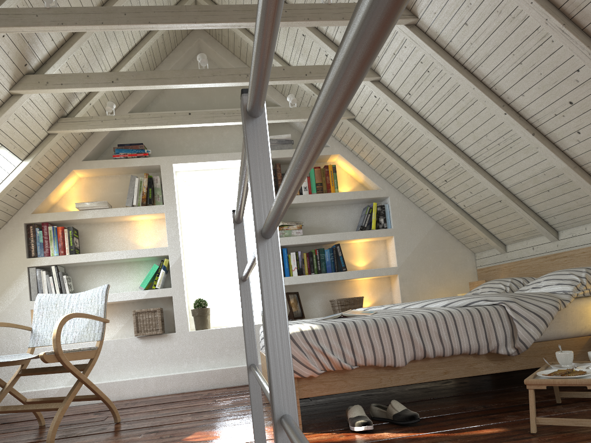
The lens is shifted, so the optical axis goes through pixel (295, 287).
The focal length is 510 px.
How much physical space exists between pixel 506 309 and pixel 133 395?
2704mm

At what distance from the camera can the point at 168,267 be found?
160 inches

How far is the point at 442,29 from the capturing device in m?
2.44

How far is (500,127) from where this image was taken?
2749 millimetres

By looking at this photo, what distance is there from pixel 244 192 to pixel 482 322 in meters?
1.56

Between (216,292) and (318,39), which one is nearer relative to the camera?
(318,39)

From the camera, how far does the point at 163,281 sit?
3999 mm

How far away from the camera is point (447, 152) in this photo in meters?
3.21

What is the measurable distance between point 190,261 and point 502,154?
2507mm

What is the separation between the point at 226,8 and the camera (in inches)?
92.3

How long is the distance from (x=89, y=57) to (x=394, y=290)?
9.27 feet

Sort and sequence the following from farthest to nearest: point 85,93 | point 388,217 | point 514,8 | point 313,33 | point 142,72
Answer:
point 388,217, point 85,93, point 313,33, point 142,72, point 514,8

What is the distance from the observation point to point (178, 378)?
382cm

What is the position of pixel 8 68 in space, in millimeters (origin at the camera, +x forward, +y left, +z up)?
(2640, 1493, 1140)

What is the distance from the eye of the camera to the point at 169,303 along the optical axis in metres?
4.12

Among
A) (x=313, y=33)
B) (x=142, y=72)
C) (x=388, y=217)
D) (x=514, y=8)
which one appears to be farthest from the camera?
(x=388, y=217)

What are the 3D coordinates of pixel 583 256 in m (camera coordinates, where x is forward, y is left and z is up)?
(2.87, -1.63, 0.17)

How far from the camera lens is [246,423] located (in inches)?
97.6

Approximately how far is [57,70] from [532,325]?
294cm

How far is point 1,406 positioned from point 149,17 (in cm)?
206

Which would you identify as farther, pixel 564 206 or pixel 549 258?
pixel 549 258

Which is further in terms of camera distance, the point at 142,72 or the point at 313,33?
the point at 313,33

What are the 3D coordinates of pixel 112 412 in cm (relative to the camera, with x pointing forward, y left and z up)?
(282, 102, -69)
